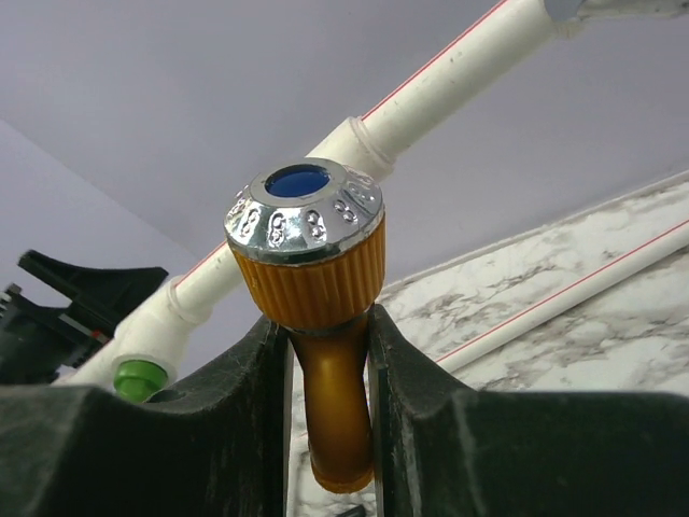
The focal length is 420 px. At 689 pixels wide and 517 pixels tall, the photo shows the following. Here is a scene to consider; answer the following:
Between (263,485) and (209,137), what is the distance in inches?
25.99

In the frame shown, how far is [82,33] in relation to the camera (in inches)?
22.65

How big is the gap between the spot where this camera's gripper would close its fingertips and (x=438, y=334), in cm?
52.2

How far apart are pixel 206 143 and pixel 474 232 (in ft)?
1.49

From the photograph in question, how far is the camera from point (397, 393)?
7.3 centimetres

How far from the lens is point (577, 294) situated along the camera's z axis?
50.3 cm

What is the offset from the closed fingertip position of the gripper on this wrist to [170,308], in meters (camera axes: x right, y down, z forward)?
(-0.099, 0.008, 0.100)

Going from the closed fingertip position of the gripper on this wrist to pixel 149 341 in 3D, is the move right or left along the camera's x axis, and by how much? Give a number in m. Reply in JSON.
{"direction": "left", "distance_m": 0.107}

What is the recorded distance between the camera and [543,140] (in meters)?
0.54

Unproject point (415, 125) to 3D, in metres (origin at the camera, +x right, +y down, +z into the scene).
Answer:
(0.029, -0.060, 0.185)

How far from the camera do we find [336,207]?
94 millimetres

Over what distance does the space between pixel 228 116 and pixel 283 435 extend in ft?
1.99

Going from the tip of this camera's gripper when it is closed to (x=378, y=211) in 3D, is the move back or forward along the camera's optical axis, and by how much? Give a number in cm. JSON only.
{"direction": "back", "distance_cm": 5.1}

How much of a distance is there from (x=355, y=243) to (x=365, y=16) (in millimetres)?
478

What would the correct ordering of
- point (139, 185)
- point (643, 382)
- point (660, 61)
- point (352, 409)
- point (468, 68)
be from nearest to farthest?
point (352, 409) → point (468, 68) → point (643, 382) → point (660, 61) → point (139, 185)

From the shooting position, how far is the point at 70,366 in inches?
14.68

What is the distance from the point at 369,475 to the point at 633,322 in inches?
17.58

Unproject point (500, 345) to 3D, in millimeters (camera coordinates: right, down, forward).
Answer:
(197, 108, 545)

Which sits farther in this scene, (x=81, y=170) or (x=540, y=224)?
(x=81, y=170)

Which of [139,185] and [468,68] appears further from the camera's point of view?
[139,185]

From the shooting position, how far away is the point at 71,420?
0.03 m

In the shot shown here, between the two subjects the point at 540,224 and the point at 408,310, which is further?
the point at 408,310

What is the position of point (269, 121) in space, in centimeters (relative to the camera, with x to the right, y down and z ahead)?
(-11.5, -20.6, 61.8)

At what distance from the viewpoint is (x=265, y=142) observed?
649 millimetres

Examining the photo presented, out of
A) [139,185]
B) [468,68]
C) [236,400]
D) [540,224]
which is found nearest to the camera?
[236,400]

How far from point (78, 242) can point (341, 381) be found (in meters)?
0.79

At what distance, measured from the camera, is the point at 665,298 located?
44.0 centimetres
